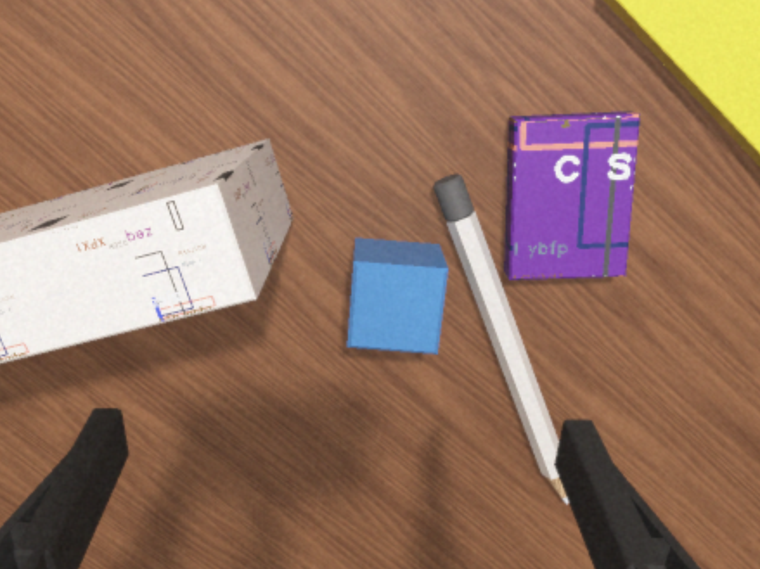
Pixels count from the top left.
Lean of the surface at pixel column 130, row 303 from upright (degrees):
90
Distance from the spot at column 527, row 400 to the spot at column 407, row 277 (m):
0.08
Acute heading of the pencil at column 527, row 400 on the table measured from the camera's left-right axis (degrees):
68
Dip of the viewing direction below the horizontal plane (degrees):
70
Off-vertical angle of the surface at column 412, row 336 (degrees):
90
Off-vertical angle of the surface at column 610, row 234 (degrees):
90
